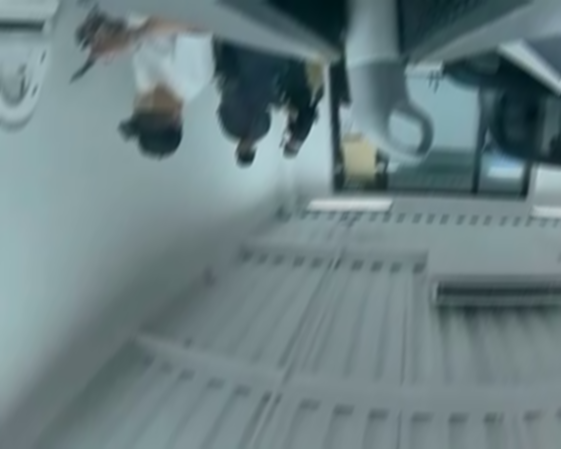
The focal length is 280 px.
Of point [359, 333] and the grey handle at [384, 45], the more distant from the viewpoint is point [359, 333].
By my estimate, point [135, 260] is 2.41 meters from the camera.
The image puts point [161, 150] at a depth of 1.15 meters.
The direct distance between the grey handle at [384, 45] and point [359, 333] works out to 2.46 meters.
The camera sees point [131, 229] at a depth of 2.37 meters.
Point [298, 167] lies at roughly 4.65 meters from the camera.
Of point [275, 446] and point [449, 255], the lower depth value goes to point [275, 446].
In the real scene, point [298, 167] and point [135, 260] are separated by 2.97 meters, point to point.
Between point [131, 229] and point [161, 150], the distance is 1.46 meters.
